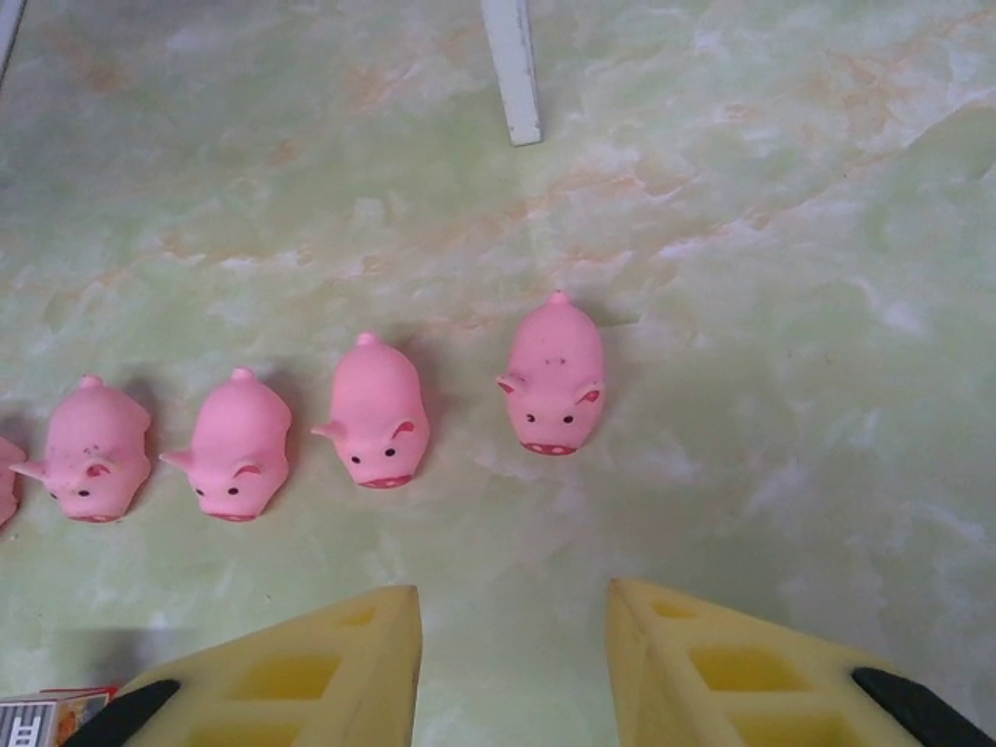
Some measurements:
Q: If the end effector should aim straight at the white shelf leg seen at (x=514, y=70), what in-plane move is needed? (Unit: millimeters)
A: Right: 2 millimeters, up: 80 millimeters.
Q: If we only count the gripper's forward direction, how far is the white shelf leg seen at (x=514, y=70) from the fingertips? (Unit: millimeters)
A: About 166 millimeters.
